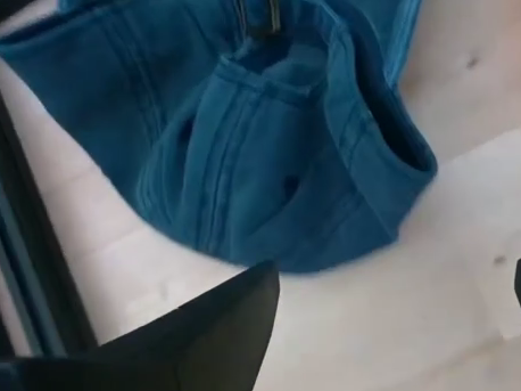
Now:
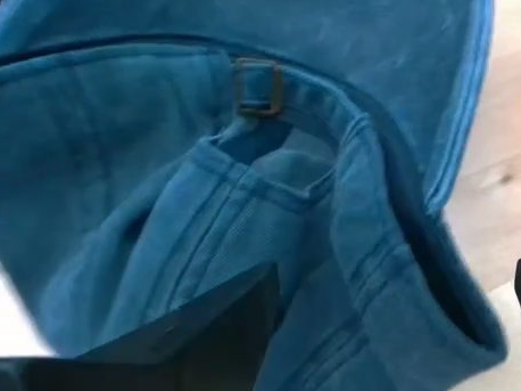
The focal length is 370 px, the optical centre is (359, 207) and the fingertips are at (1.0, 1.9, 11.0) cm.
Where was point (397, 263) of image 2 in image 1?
[362, 123]
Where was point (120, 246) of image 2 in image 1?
[178, 145]
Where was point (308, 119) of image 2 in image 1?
[305, 30]
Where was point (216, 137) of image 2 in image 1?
[233, 54]
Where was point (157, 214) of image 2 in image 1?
[200, 117]
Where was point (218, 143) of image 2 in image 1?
[236, 59]
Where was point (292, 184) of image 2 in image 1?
[295, 84]
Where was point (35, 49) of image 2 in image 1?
[93, 0]
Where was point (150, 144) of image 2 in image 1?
[185, 65]
